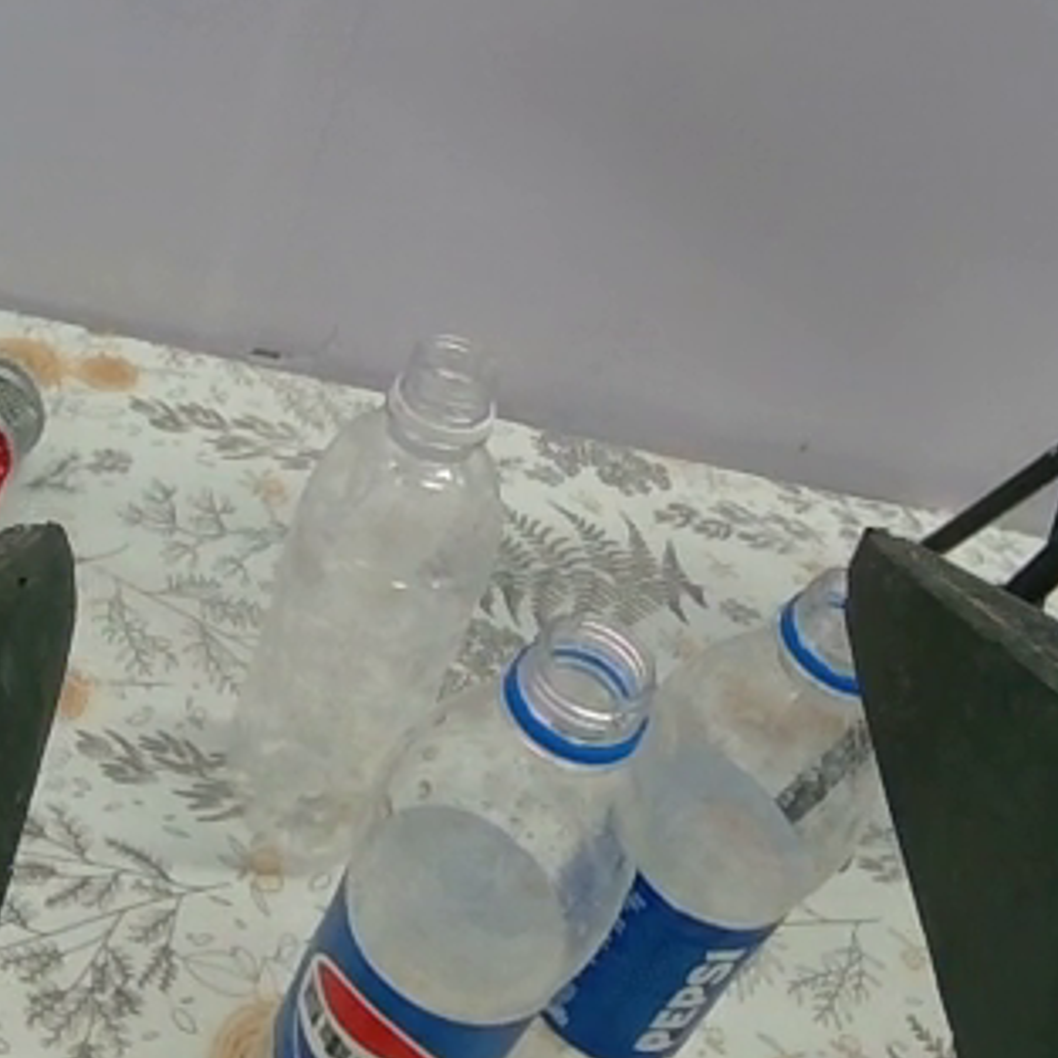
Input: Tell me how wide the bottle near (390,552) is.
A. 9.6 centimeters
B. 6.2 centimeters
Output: B
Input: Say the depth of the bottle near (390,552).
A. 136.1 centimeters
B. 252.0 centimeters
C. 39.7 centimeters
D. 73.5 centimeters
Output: C
